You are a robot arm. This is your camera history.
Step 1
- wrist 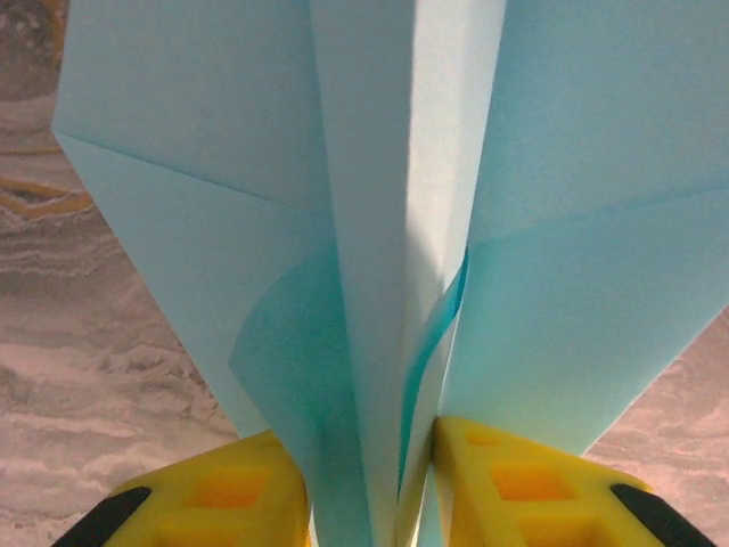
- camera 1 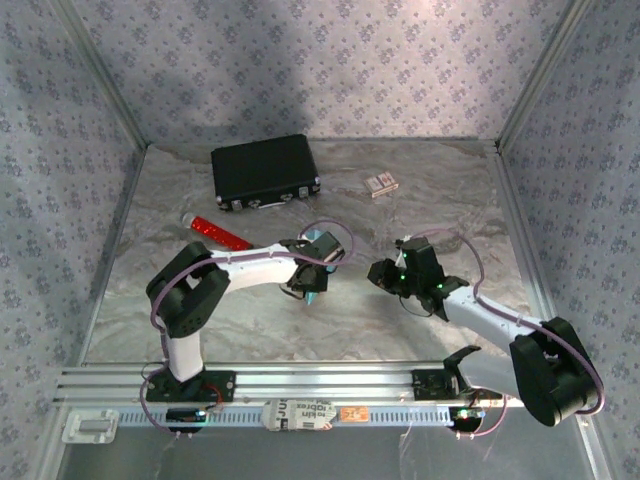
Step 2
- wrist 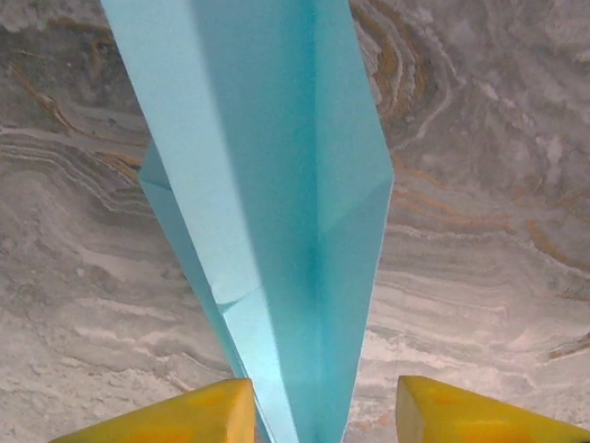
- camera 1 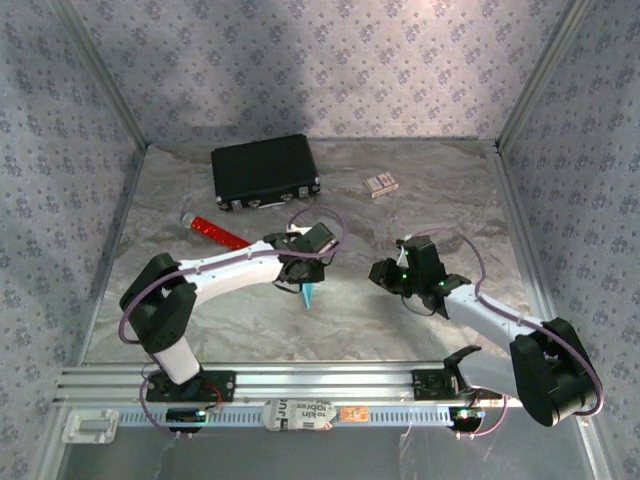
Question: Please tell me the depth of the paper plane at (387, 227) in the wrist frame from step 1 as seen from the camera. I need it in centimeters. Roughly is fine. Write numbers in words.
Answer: Seven centimetres.

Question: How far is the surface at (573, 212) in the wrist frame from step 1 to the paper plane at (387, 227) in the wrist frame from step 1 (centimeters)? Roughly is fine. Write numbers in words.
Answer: Four centimetres.

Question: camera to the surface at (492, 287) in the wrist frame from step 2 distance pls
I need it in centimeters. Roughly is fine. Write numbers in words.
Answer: Fifteen centimetres.

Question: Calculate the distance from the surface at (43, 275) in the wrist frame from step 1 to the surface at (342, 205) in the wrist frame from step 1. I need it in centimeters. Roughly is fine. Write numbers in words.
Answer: Six centimetres.

